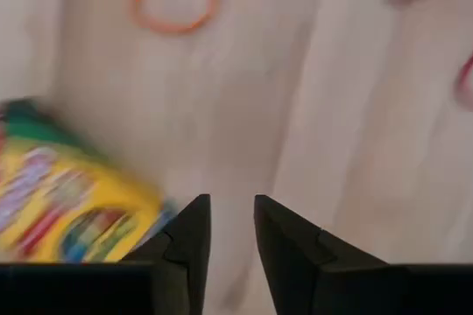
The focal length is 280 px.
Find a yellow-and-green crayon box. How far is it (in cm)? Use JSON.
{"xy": [40, 194], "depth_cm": 14.1}
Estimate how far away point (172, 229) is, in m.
0.076
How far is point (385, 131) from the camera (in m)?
0.170
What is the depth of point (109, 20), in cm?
15.0
